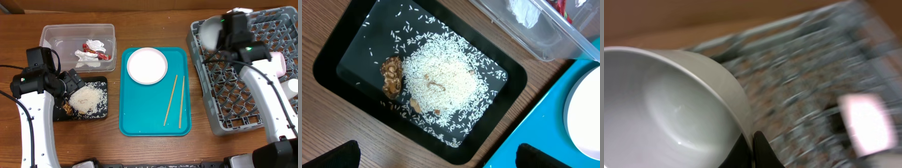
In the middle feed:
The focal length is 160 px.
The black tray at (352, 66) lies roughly 227 mm from the fingertips.
